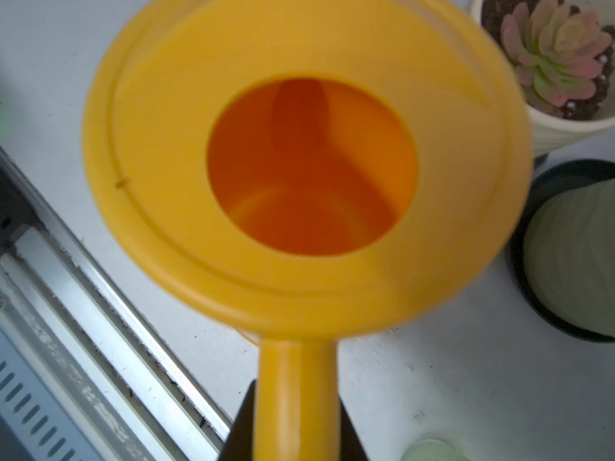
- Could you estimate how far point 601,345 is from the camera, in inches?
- Roughly 9.8 in from the viewpoint.
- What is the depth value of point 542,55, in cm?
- Close to 17.2 cm.
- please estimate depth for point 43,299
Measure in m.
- Close to 0.233 m.
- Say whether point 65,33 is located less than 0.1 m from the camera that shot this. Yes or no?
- no
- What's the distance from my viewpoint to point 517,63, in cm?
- It's about 17.7 cm away.
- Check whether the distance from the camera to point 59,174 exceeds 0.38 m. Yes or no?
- no
